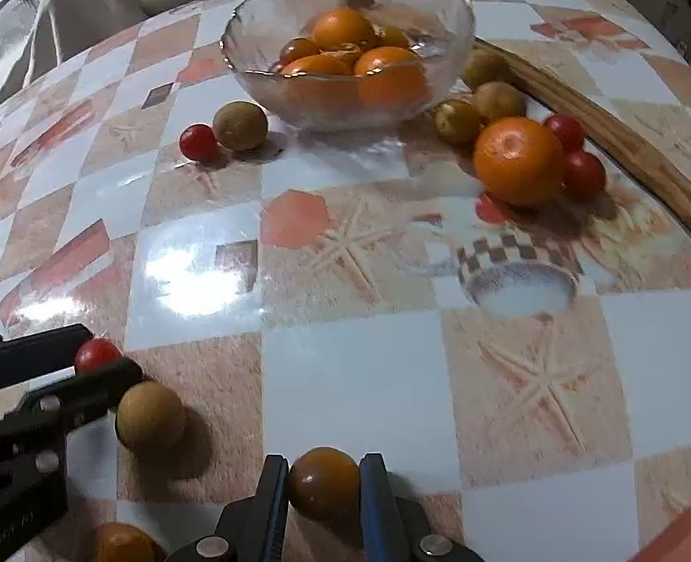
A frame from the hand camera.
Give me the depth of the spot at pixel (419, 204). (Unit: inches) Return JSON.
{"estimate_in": 6.7}

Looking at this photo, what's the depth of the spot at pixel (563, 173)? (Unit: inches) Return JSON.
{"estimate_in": 5.6}

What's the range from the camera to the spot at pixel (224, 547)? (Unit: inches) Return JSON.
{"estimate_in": 2.5}

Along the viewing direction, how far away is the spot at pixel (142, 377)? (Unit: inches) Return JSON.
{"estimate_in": 6.0}

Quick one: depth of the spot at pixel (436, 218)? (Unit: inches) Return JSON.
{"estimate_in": 6.5}

